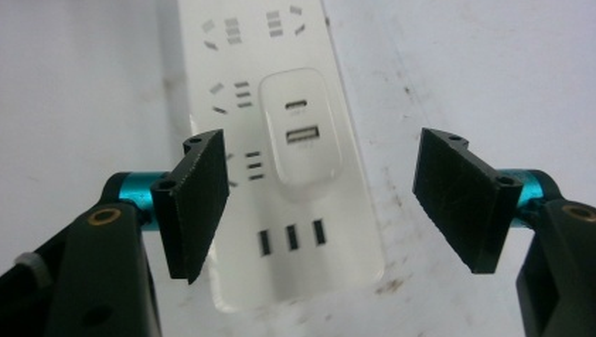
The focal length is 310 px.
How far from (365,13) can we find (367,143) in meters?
0.098

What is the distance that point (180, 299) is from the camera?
17.8 centimetres

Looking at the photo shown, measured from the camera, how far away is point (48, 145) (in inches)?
7.93

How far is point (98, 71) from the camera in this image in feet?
0.699

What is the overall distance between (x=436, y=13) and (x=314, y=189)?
0.163m

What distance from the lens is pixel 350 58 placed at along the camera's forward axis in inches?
8.35

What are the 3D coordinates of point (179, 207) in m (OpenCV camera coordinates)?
(-0.029, 0.010, 0.075)

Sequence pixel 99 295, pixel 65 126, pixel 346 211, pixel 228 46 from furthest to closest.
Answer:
pixel 65 126, pixel 228 46, pixel 346 211, pixel 99 295

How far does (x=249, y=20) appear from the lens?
18.6cm

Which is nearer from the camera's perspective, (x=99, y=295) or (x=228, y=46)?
(x=99, y=295)

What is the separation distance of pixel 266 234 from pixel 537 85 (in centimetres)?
20.4

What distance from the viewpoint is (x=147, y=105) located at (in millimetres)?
206

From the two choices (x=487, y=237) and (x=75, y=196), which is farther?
(x=75, y=196)

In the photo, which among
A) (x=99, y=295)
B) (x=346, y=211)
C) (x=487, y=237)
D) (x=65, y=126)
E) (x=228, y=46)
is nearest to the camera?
(x=99, y=295)

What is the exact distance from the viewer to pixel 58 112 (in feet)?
0.678

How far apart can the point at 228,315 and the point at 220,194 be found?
10.3 cm

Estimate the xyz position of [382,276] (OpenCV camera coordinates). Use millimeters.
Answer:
(50, 63, 179)

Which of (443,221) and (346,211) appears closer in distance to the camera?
(443,221)

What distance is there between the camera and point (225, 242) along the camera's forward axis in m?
0.156

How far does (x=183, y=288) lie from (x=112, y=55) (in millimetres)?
167

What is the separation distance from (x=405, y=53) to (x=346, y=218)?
0.129m

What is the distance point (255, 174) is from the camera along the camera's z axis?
0.164 metres

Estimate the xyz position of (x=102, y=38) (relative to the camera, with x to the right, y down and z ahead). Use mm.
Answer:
(-140, -93, 219)
